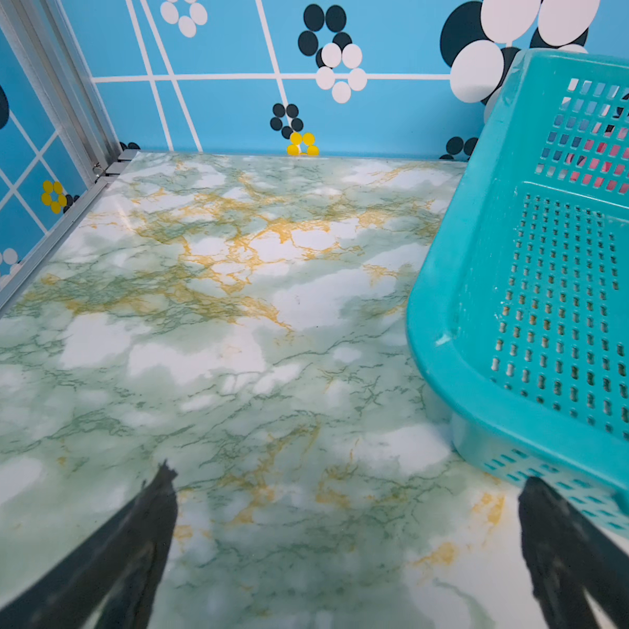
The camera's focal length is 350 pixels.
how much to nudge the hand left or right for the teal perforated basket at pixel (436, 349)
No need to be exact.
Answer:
0.03 meters to the right, approximately.
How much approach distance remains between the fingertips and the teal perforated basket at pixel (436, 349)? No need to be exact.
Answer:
It's 0.04 meters.
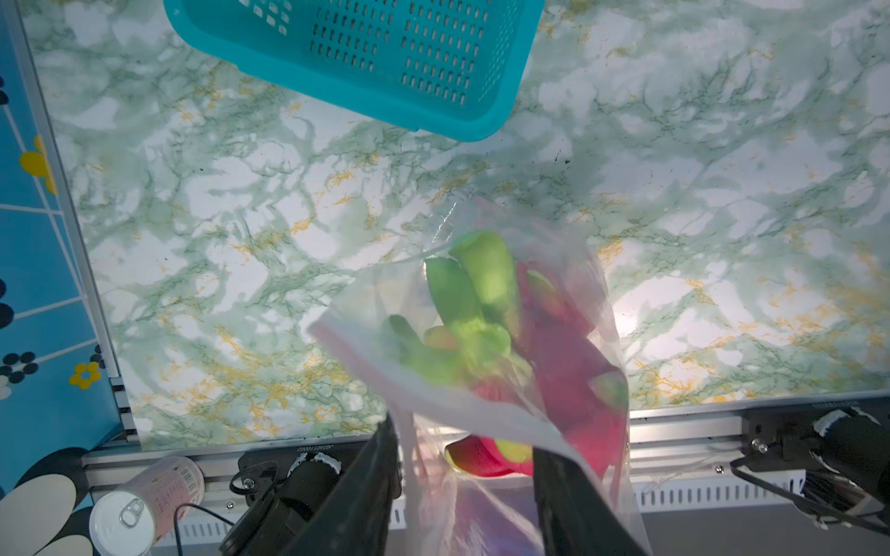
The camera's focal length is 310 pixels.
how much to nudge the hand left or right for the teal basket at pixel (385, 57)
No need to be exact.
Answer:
0.07 meters to the left, approximately.
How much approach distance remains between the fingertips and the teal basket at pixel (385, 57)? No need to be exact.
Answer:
It's 0.30 meters.
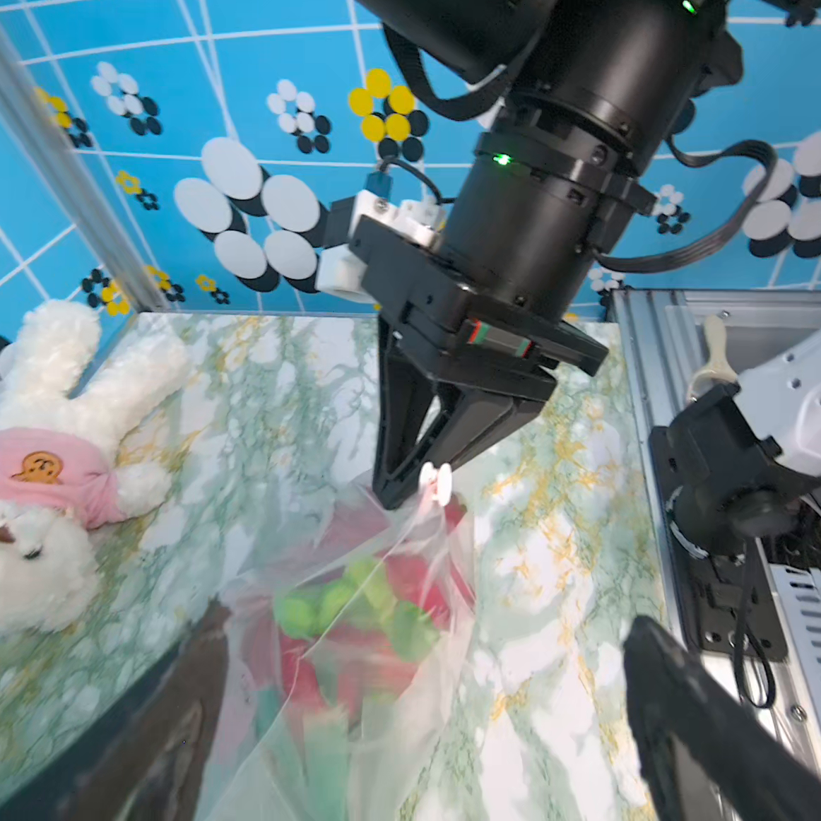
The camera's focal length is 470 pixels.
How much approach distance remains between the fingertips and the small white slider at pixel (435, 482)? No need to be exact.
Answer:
It's 0.09 meters.
